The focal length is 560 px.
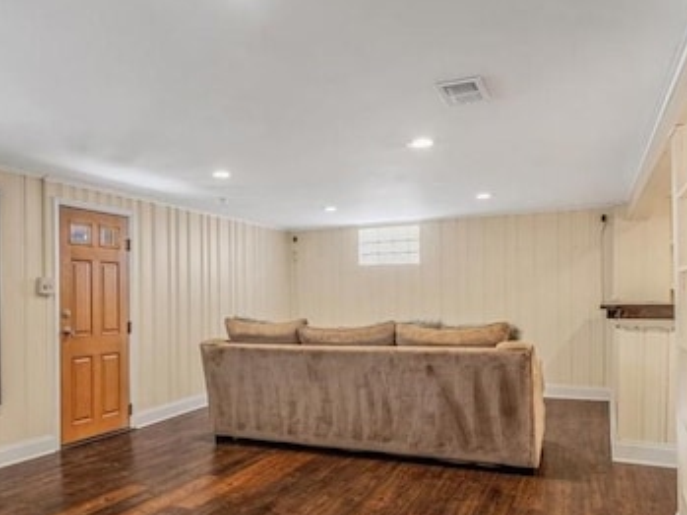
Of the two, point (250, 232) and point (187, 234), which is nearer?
point (187, 234)

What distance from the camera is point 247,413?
186 inches

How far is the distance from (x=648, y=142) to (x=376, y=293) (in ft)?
15.4

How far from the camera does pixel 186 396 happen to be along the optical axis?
6.11m

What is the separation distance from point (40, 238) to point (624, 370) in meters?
4.68

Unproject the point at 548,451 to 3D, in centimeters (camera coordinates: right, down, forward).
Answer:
(162, 158, 469)

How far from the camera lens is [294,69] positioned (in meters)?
2.68

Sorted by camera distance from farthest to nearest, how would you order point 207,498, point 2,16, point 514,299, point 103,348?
point 514,299 > point 103,348 > point 207,498 > point 2,16

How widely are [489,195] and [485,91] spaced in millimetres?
3238

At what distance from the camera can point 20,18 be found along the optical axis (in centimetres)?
206

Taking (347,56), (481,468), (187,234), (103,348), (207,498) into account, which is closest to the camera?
(347,56)

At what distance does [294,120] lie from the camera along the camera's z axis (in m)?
3.45

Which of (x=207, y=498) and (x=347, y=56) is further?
(x=207, y=498)

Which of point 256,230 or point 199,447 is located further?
point 256,230

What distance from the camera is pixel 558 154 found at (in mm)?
4519

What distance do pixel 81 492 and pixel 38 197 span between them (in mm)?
2472

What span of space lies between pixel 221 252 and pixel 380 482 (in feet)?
13.4

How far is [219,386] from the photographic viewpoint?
15.7 ft

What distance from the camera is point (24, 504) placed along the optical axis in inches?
125

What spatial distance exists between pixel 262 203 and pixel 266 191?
71cm

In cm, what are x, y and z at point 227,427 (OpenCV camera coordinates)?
(-104, 151, 480)

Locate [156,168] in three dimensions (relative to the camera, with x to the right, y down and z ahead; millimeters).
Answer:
(-1520, -714, 4456)

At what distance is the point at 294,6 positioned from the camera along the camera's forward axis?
83.1 inches
